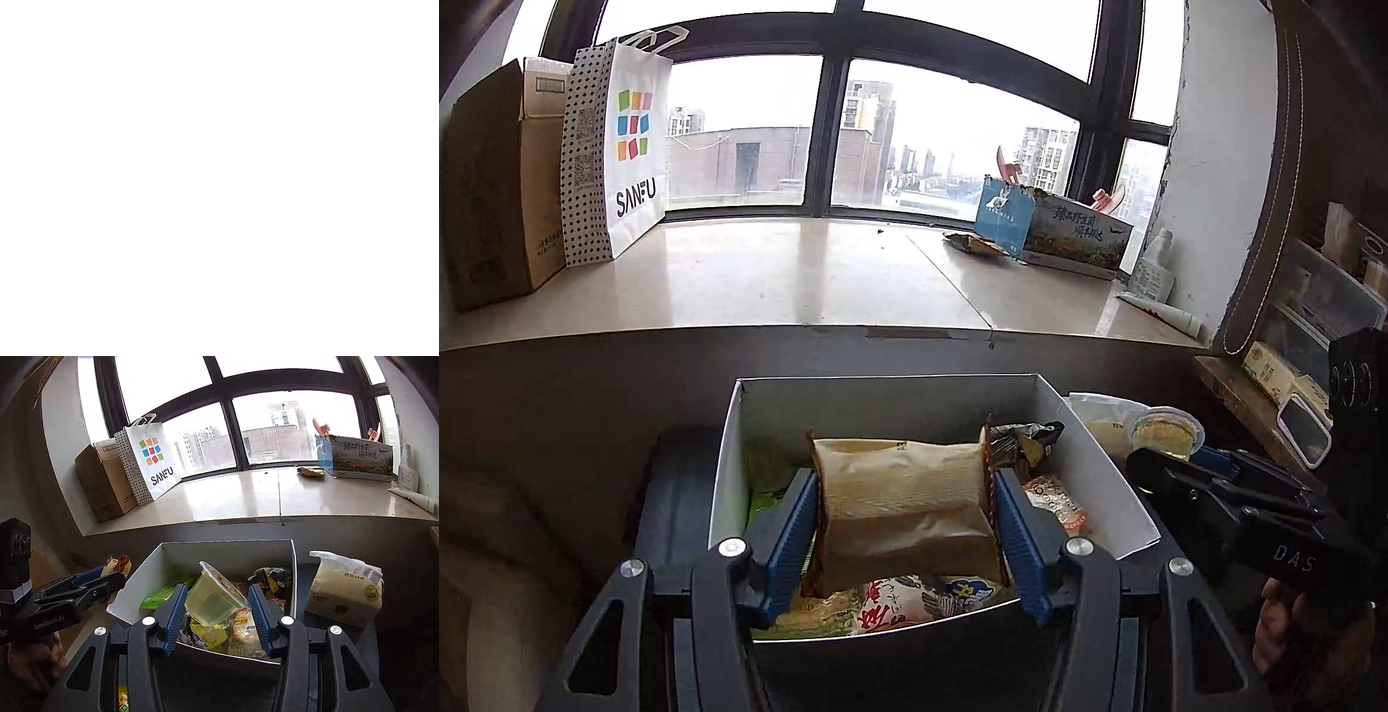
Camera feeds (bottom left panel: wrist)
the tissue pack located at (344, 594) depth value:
7.7 in
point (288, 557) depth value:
11.3 in
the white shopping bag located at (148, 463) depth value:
27.7 in
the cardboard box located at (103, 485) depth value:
24.5 in
